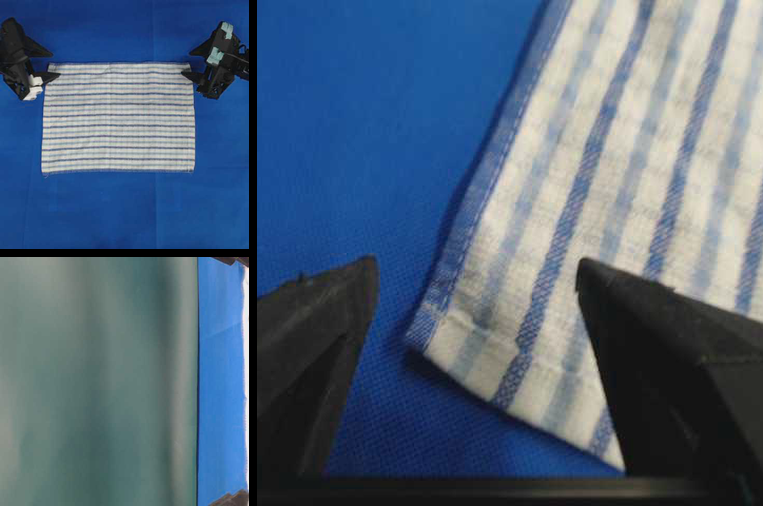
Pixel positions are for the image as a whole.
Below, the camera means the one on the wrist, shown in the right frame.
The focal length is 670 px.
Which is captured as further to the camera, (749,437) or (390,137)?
(390,137)

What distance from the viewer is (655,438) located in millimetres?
128

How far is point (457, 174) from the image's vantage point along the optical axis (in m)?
0.198

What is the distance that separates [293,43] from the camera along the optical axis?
0.210 meters

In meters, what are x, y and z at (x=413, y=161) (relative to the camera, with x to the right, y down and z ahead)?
(-0.029, -0.027, 0.199)

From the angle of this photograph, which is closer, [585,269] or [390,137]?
[585,269]

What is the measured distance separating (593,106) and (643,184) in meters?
0.029

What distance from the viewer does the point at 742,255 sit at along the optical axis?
19.4 centimetres

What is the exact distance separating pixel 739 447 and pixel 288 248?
0.450 ft

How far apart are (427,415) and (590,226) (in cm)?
7.0

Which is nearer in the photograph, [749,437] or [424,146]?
[749,437]

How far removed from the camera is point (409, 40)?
21.3 cm

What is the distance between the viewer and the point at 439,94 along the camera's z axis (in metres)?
0.207

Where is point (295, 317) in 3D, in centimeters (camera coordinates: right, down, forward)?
(-3.6, 1.1, 11.2)

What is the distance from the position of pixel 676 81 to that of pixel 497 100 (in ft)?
0.185

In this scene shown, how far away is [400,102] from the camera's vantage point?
205 mm

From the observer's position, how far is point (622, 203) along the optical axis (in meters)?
0.198

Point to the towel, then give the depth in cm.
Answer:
[650,158], 20.3 cm
